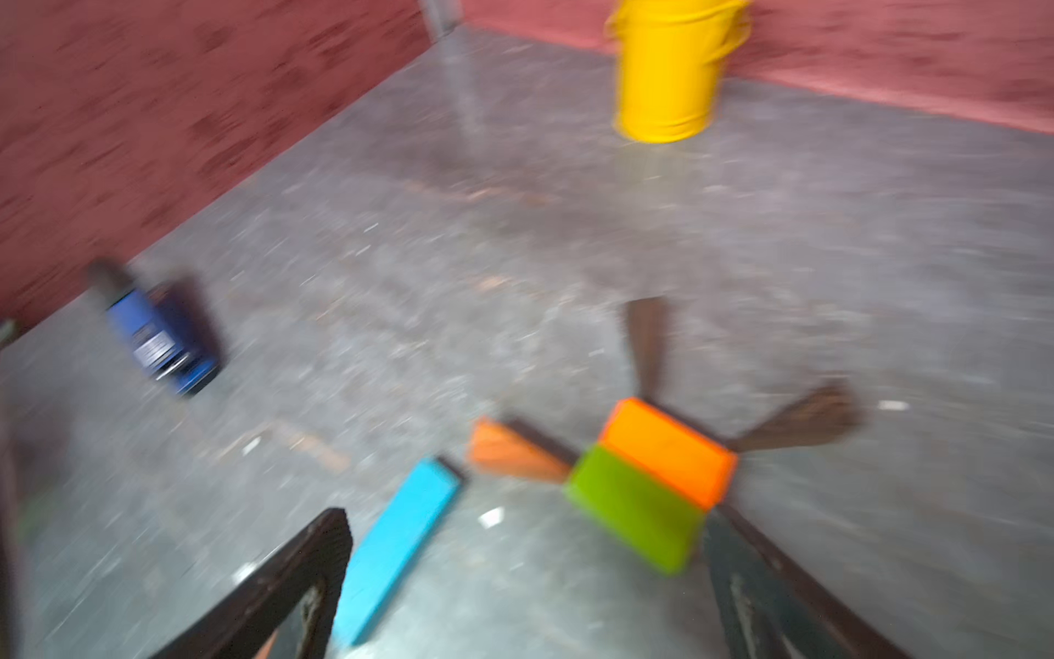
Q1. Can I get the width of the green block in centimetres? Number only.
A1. 3.2

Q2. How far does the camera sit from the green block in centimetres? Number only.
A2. 18.3

